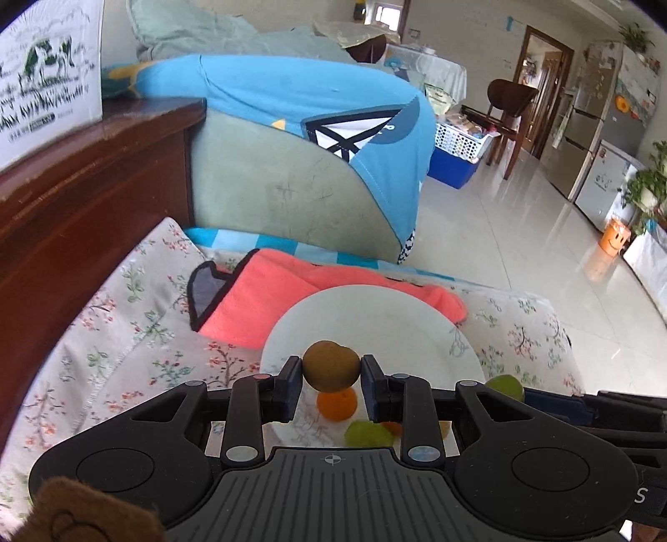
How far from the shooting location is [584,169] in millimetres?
2010

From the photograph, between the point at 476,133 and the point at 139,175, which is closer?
the point at 139,175

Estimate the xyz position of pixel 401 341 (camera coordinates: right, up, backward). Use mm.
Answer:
(65, -52, -295)

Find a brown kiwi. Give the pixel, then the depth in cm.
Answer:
(331, 365), 14.2 cm

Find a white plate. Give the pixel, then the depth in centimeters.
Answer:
(375, 317), 30.6 centimeters

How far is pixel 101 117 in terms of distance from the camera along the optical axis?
0.226 m

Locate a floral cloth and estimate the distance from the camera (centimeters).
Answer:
(138, 333), 25.5 centimeters

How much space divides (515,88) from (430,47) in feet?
7.241

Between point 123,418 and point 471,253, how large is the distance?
1232mm

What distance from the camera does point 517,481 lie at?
1.75 inches

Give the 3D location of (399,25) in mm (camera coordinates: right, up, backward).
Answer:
(897, 3608, -3066)

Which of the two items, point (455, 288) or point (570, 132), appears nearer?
point (455, 288)

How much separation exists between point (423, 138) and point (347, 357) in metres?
0.290

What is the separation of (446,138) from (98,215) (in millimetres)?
1675

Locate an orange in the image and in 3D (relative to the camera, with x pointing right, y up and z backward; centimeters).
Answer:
(337, 403), at (0.2, -8.5, -21.8)

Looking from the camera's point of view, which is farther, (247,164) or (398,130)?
(247,164)

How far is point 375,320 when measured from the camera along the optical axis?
0.305 metres

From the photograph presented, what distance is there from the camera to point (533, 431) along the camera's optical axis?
6.0cm

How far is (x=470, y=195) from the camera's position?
5.267 ft

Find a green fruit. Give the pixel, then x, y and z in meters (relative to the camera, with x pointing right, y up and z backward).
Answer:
(367,434), at (0.024, -0.103, -0.202)

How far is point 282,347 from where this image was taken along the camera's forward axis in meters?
0.257

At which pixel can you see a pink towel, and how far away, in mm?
(267, 299), 289 mm

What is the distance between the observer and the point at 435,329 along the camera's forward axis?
0.303 metres
